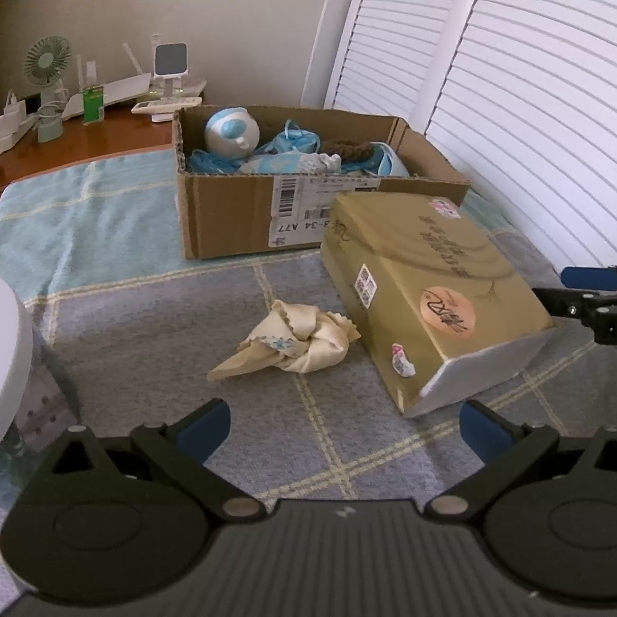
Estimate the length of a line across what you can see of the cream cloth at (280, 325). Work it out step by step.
True span ≈ 3.7 cm
Edges: (278, 300), (284, 370)
Span in the image = √((284 − 278)² + (370 − 300)²) = 70 px
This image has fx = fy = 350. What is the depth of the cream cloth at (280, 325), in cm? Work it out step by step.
Distance = focal length × true span ÷ span in the image = 350 × 3.7 ÷ 70 = 18.5 cm
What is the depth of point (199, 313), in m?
0.204
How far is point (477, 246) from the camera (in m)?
0.211
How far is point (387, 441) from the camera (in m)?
0.179
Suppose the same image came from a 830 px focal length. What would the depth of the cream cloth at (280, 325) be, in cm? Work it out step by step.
Distance = focal length × true span ÷ span in the image = 830 × 3.7 ÷ 70 = 43.9 cm
